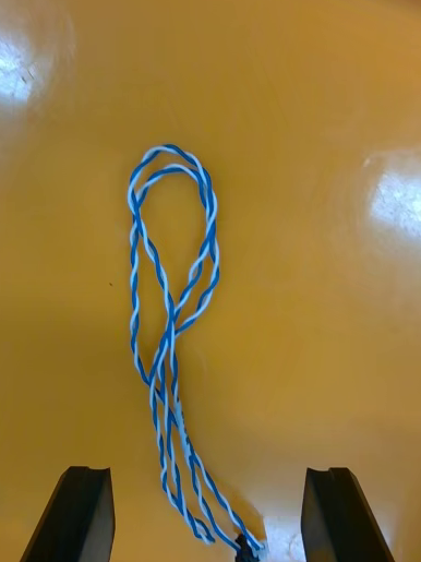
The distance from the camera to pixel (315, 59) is 12.6 cm.
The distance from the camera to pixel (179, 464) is 15.7 cm.
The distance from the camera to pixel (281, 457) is 15.7 cm.
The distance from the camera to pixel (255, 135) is 13.1 cm.
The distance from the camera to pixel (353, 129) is 13.0 cm.
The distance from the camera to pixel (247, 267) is 14.0 cm.
